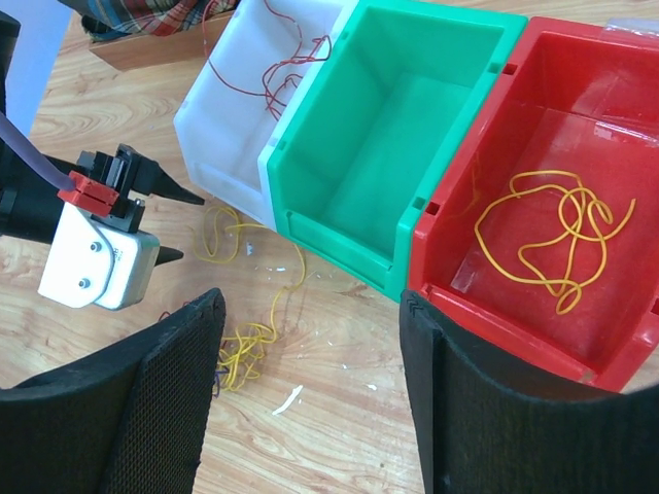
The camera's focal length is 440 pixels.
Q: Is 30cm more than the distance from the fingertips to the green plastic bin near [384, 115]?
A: yes
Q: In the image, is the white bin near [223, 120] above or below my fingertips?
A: above
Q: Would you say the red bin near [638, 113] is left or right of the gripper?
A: right
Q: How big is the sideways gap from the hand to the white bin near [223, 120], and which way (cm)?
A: left by 9.2cm
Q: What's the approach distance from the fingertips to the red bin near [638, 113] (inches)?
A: 5.7in
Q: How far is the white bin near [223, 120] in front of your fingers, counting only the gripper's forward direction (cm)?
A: 26.5cm
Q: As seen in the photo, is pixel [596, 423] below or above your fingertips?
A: below
